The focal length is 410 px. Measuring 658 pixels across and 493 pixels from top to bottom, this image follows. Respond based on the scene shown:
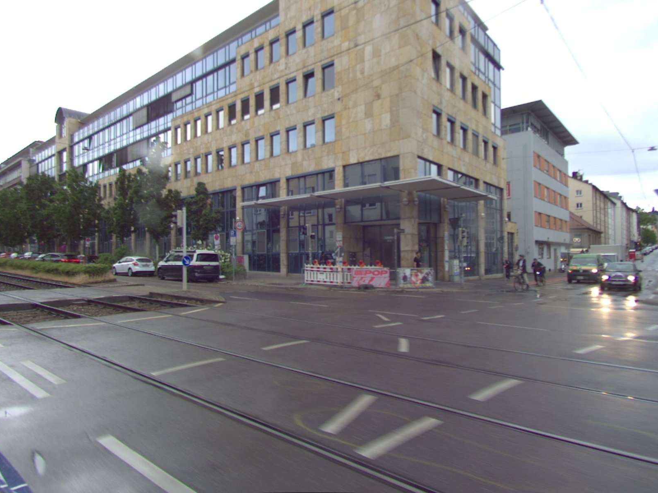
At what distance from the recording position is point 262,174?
2972cm

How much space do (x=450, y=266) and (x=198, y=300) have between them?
1732 cm

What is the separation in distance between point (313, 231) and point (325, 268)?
605 centimetres

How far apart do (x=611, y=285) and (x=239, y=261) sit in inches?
827

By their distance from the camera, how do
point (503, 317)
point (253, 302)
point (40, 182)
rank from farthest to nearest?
1. point (40, 182)
2. point (253, 302)
3. point (503, 317)

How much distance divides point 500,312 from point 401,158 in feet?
44.4

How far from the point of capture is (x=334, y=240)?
25506 millimetres

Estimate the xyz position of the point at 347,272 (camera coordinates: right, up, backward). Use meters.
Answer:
(0.90, -1.31, -20.70)

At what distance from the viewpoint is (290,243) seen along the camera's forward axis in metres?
28.0

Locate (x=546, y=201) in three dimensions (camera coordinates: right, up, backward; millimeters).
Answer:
(24696, 4964, -47734)

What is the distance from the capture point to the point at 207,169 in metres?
34.9

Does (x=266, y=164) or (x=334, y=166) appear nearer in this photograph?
(x=334, y=166)

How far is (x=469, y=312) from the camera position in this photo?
10.1 metres

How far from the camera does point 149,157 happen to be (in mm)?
32302

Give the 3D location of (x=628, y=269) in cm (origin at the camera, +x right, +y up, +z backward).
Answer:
(1537, -117, -2176)

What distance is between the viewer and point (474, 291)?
18.7m

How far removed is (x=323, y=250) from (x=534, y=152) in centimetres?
3139

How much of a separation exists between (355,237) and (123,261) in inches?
697

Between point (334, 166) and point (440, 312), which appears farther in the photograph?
point (334, 166)

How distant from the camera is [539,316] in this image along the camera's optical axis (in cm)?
977

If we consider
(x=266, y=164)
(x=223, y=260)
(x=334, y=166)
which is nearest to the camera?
(x=334, y=166)

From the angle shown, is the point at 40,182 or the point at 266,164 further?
the point at 40,182

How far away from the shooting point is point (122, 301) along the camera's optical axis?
11984mm
